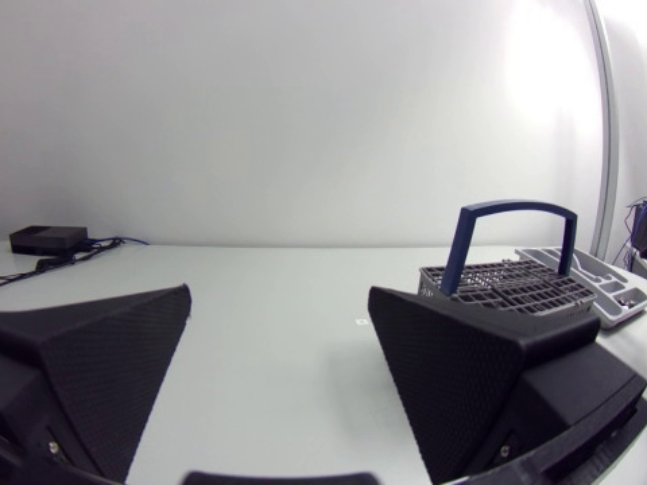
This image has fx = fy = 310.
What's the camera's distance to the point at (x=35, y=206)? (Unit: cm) 64.6 cm
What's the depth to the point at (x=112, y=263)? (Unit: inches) 23.2 in
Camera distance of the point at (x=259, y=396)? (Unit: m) 0.297 m
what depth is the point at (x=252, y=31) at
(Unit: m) 0.621 m
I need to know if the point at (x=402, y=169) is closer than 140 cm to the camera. yes
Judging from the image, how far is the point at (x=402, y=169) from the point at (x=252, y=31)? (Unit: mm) 539 mm
